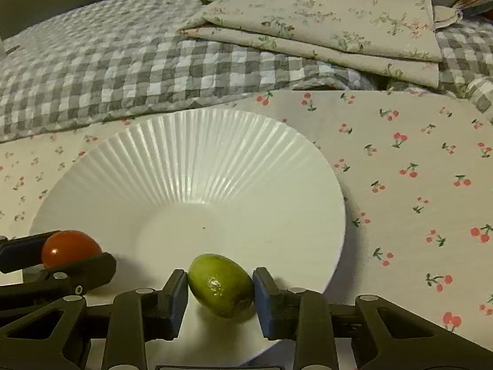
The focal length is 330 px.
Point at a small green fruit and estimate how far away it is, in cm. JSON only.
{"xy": [221, 285], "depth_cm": 13.1}
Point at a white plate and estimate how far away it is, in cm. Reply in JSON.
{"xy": [233, 184], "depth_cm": 24.3}
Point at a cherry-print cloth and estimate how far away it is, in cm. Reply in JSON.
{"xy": [447, 235], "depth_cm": 18.0}
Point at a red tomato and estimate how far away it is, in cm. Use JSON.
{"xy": [64, 247], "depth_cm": 17.1}
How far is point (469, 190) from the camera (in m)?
0.189
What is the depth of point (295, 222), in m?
0.198
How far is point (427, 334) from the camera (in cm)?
6.5
